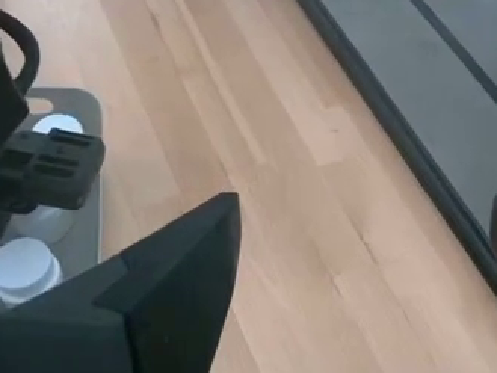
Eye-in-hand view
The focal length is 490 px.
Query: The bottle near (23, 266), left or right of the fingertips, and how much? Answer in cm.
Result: Left 20.7 cm.
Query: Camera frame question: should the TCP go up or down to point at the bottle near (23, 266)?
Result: Down.
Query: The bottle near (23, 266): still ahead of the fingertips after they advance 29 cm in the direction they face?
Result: No.
